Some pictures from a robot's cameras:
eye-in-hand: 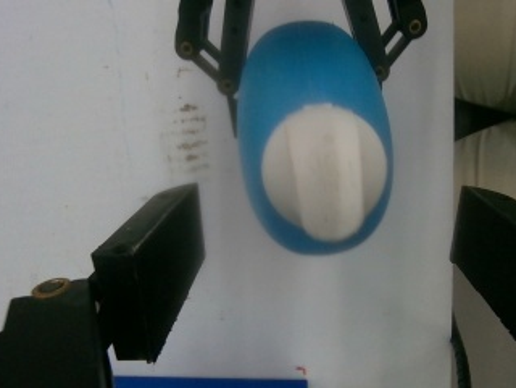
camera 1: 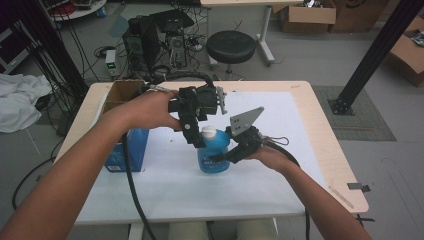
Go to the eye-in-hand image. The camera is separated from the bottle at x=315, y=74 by 108 millimeters.
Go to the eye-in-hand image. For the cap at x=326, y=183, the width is 34 millimeters.
